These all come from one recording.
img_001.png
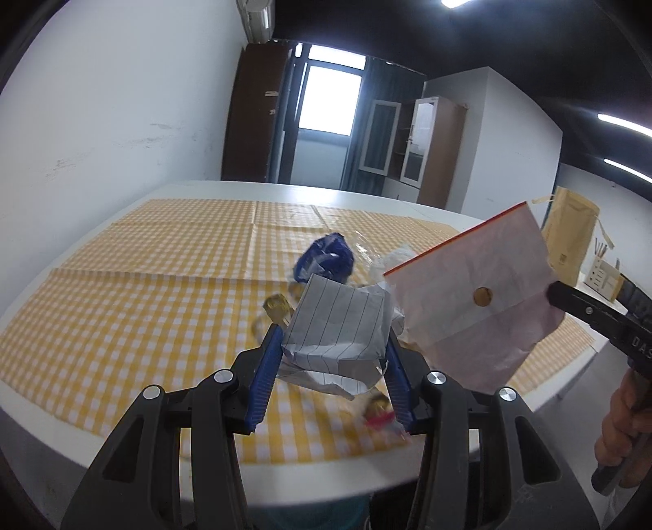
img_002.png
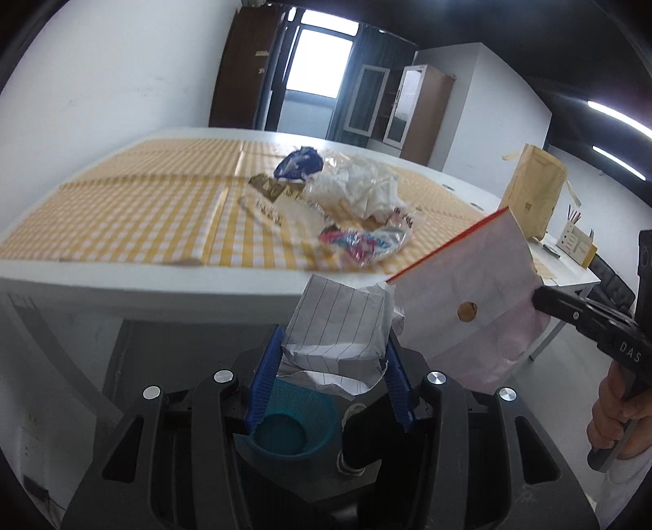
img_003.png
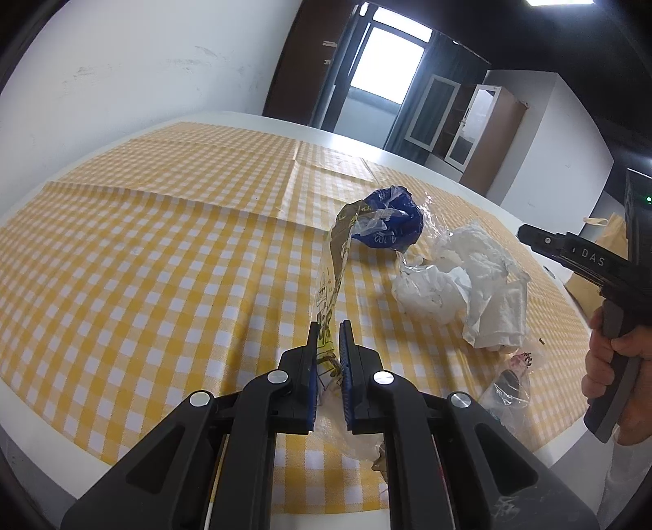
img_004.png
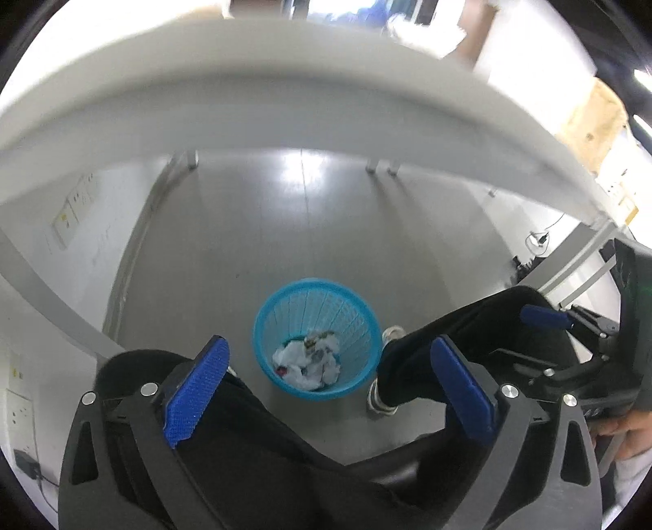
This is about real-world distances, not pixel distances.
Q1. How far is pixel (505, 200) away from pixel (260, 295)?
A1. 209.9cm

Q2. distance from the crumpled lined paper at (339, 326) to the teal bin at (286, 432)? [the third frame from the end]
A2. 82.7cm

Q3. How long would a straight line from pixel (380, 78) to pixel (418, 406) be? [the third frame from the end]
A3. 373.3cm

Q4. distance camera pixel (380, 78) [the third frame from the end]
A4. 261.6cm

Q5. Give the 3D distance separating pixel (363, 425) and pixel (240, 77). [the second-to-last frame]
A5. 162.9cm

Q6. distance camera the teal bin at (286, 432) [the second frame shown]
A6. 72.4cm

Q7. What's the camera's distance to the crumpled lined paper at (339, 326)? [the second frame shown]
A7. 10.9cm

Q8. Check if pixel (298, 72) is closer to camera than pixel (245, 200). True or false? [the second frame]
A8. false

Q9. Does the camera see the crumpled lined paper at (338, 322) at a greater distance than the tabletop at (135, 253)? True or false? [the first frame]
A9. false

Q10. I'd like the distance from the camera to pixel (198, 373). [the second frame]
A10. 79.8cm

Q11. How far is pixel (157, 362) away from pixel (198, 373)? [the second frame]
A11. 18.1cm

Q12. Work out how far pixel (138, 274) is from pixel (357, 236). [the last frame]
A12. 88.3cm

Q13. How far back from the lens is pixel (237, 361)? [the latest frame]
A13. 65.4cm

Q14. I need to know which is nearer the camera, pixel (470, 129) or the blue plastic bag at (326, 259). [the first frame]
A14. the blue plastic bag at (326, 259)

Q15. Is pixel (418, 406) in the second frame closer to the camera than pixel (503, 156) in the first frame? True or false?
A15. true

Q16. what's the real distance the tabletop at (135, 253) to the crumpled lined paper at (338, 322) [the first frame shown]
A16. 46.4cm

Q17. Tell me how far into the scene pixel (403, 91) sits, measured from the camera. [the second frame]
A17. 233.0cm

